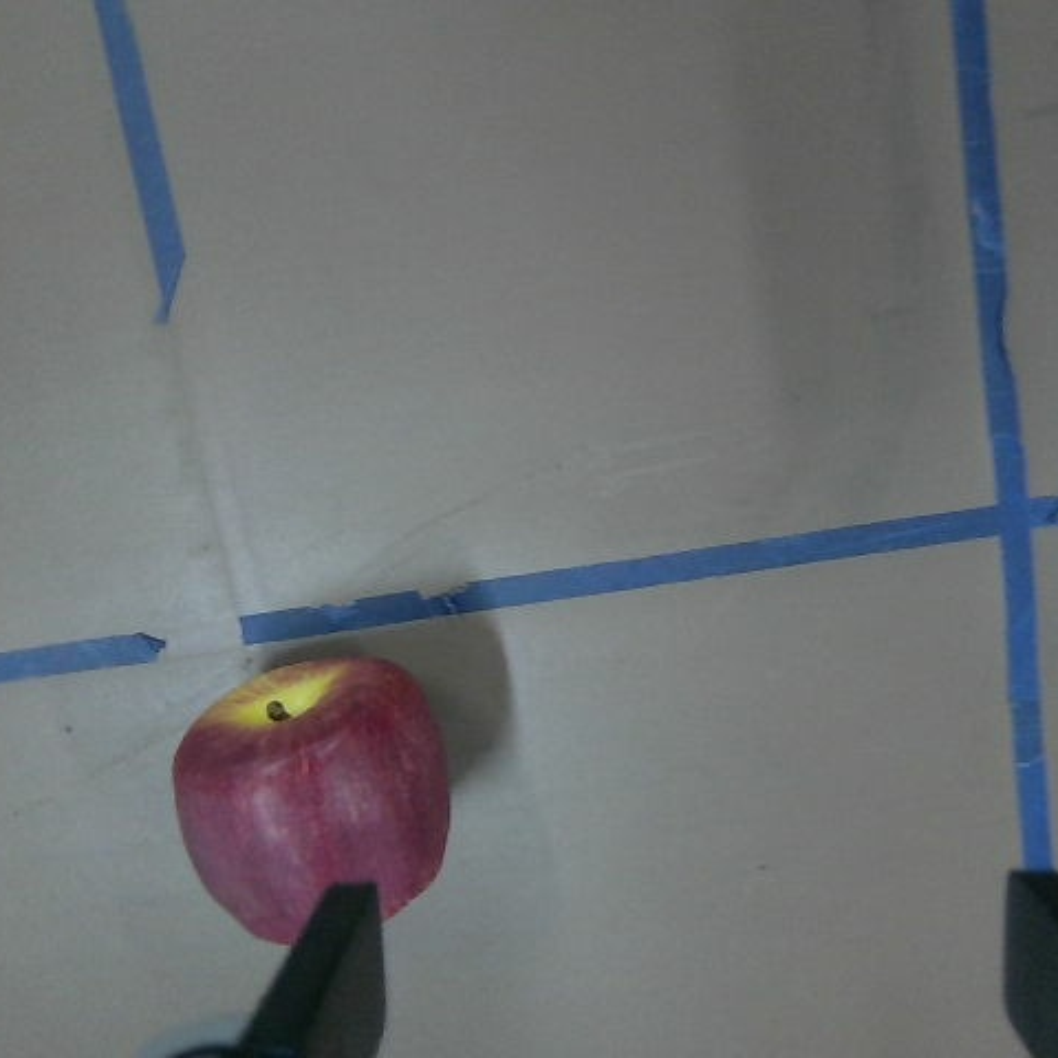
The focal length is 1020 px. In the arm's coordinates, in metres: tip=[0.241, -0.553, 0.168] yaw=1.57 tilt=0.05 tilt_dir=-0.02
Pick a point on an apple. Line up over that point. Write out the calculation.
Apple: at (309, 772)
Where the gripper would land: (652, 633)
Error right in the image ≈ -0.092 m
Error up in the image ≈ -0.020 m
Image right, in the arm's axes = (cos(yaw), sin(yaw)) = (cos(1.57), sin(1.57)) = (0.001, 1.000)
Image up, in the arm's axes = (-sin(yaw), cos(yaw)) = (-1.000, 0.001)
Move = error right × image right + error up × image up = -0.092 × (0.001, 1.000) + (-0.020) × (-1.000, 0.001) = (0.020, -0.092) m
Goal = tip + move = (0.241, -0.553) + (0.020, -0.092) = (0.261, -0.645) m
Length of the move = √(0.020² + (-0.092)²) = 0.094 m
Lined up to begin with (within 0.02 m)? 0.094 ≥ 0.02, so no
